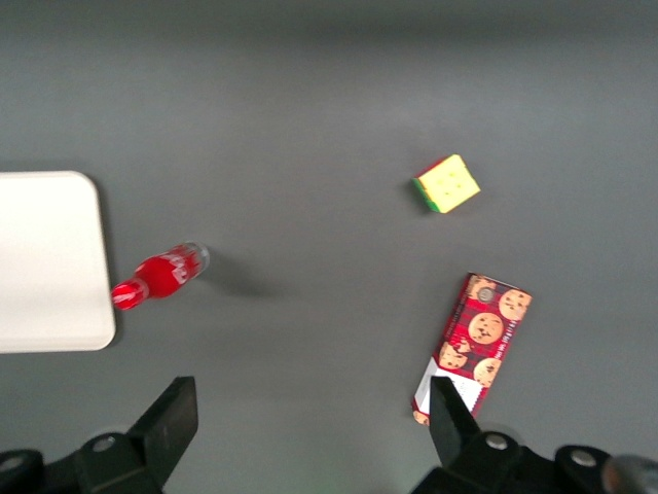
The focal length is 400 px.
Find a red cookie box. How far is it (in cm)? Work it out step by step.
Pixel: (489, 309)
Opposite edges: (439, 342), (498, 368)
Apparent size = √((498 - 439)² + (368 - 342)²) = 64 px
Actual size ≈ 9.0 cm
Distance from the camera = focal length × actual size / apparent size = 400 × 9.0 / 64 = 56.2 cm
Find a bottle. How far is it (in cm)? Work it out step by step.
Pixel: (166, 272)
Opposite edges: (152, 257), (169, 296)
Apparent size = √((169 - 152)² + (296 - 257)²) = 43 px
Actual size ≈ 5.0 cm
Distance from the camera = focal length × actual size / apparent size = 400 × 5.0 / 43 = 46.5 cm
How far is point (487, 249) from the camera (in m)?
0.58
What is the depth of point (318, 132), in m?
0.55
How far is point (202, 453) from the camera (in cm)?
64.7
